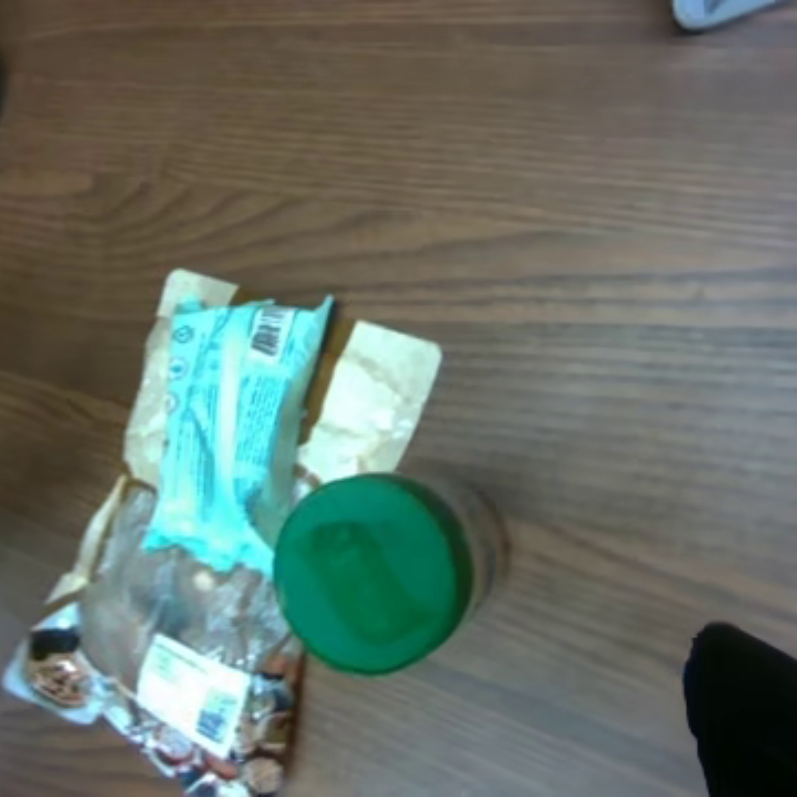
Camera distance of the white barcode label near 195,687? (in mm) Around 312 millimeters.
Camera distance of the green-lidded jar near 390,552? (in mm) Around 235 millimeters.
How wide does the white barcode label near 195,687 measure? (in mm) Around 49 millimeters across.
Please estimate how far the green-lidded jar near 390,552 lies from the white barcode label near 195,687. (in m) Roughly 0.135 meters.
